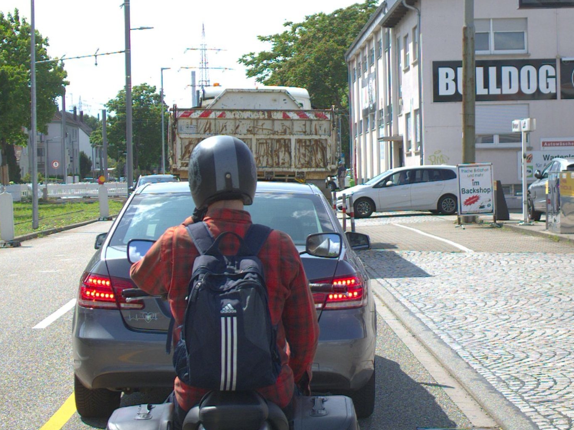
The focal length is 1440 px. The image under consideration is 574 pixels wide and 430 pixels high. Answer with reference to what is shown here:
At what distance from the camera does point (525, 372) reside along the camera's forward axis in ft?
35.3

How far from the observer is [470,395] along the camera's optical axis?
33.0 feet

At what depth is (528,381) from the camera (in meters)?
10.3

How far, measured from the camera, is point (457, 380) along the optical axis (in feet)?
35.5

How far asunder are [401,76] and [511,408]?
178 ft

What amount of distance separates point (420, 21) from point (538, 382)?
147 ft

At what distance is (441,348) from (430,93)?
3975cm

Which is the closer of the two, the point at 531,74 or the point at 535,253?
the point at 535,253

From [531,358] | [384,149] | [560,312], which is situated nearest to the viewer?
[531,358]

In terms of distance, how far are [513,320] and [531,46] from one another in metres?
36.5

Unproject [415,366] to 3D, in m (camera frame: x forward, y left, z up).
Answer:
(11.55, -1.03, -1.20)

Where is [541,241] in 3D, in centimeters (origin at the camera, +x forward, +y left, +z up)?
(2711, -479, -49)

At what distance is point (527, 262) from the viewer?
72.6 ft

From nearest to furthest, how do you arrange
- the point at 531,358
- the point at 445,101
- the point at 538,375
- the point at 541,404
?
the point at 541,404, the point at 538,375, the point at 531,358, the point at 445,101

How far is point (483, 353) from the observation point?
39.2 feet

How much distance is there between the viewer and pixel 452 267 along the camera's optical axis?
21.9 metres

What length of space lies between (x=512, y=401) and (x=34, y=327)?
6112mm

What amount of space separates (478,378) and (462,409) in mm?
1165

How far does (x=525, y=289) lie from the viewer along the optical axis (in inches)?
694

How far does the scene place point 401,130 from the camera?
63520 mm

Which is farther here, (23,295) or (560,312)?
(23,295)

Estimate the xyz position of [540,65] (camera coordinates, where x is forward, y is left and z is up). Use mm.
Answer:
(49511, -8704, 5110)

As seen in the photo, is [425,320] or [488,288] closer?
[425,320]
